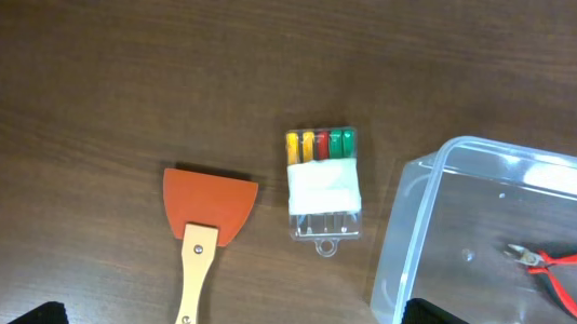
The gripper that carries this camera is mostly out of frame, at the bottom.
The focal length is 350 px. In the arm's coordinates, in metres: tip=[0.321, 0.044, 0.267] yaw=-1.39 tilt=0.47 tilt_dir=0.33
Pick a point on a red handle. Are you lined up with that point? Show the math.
Red handle: pixel (559, 295)
Spot straight below the gripper: (256, 230)
Error right in the image ≈ 0.306 m
Error up in the image ≈ -0.061 m
Image right, in the arm's axes = (cos(yaw), sin(yaw)) = (cos(-1.39), sin(-1.39)) = (0.180, -0.984)
Image up, in the arm's axes = (-sin(yaw), cos(yaw)) = (0.984, 0.180)
Move = error right · image right + error up · image up = 0.306 · (0.180, -0.984) + (-0.061) · (0.984, 0.180) = (-0.005, -0.312) m
New position = tip + move = (0.321, 0.044) + (-0.005, -0.312) = (0.316, -0.268) m
Distance to move = √((-0.005)² + (-0.312)²) = 0.312 m
Lined up (within 0.02 m)? 0.312 ≥ 0.02, so no
